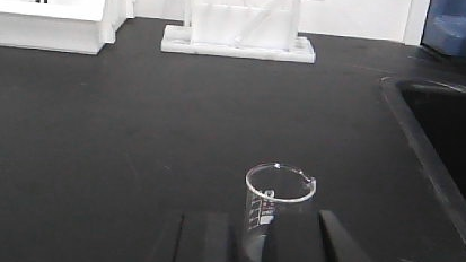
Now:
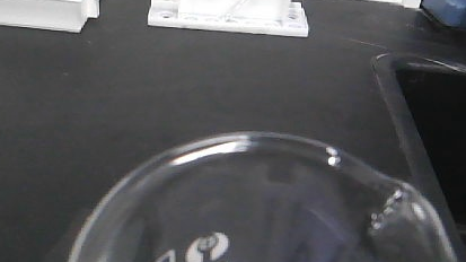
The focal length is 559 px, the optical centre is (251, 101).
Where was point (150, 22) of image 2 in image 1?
[163, 48]
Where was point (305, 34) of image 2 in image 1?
[311, 60]
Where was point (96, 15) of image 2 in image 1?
[112, 41]
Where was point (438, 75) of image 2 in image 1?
[442, 95]
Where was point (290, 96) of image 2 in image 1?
[299, 105]
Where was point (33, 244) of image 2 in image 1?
[49, 209]
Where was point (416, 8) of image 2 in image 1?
[417, 45]
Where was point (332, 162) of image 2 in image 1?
moved
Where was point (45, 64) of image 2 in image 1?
[63, 77]
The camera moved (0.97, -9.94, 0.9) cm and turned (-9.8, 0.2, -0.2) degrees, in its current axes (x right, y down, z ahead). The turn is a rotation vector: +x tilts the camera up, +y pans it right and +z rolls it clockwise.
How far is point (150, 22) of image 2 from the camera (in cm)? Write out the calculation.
In image 1: (163, 48)
Lens distortion: small
Corrected for the turn = (163, 48) rotated by (9.8, -0.2, 0.2) degrees = (159, -51)
Shift in y = -51 - 22 = -73 px
Pixels from centre = -51 - 101 = -152 px
Depth = (focal length * move down - pixels from centre * move ahead) / shift = (559 * (-9.94) - (-152) * 0.9) / (-73) = (-5556.46 - (-136.8)) / (-73) = -5419.66 / (-73) = 74.2 cm
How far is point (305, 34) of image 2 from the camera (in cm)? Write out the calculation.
In image 1: (311, 60)
Lens distortion: small
Corrected for the turn = (311, 60) rotated by (9.8, -0.2, 0.2) degrees = (311, -38)
Shift in y = -38 - 34 = -72 px
Pixels from centre = -38 - 101 = -139 px
Depth = (focal length * move down - pixels from centre * move ahead) / shift = (559 * (-9.94) - (-139) * 0.9) / (-72) = (-5556.46 - (-125.1)) / (-72) = -5431.36 / (-72) = 75.4 cm
